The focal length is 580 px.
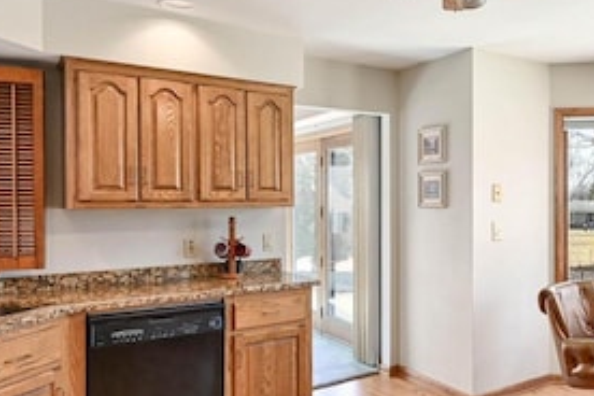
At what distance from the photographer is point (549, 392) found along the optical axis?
386 cm

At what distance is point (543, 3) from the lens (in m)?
2.88

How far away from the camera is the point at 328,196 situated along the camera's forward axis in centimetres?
583

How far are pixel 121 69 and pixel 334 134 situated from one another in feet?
8.04

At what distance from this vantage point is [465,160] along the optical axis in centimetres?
386

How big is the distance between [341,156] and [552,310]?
2920mm

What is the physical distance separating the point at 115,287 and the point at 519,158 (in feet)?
8.99

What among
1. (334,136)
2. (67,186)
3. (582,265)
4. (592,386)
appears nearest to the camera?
(592,386)

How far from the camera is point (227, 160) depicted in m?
3.77

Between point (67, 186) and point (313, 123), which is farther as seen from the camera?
point (313, 123)

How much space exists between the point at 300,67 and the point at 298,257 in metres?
2.92

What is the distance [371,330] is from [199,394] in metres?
1.87

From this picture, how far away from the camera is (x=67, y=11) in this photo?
134 inches

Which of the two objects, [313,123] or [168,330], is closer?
[168,330]

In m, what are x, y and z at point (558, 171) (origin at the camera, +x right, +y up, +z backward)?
(1.99, 0.21, -4.09)

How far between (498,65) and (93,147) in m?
2.58

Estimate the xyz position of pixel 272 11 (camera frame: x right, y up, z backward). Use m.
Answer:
(-0.10, 1.04, -3.42)

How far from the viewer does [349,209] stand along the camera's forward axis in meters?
5.56

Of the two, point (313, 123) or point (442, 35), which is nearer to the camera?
point (442, 35)

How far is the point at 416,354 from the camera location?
4.38m

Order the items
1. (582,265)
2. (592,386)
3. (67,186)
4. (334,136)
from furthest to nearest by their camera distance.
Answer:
(334,136), (582,265), (67,186), (592,386)

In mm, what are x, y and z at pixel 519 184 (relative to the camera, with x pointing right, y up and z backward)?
(1629, 108, -3985)

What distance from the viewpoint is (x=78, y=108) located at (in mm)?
3441
